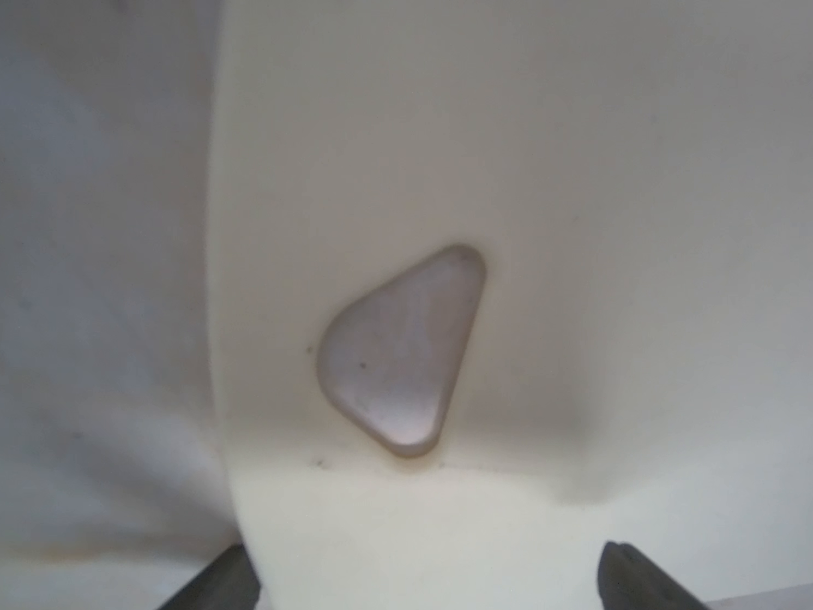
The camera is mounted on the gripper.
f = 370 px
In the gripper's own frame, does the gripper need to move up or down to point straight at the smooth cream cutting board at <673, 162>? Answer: It's up in the gripper's frame.
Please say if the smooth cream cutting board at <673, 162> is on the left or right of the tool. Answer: Going by the photo, right.
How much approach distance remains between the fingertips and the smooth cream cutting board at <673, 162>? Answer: Still 0.8 cm.
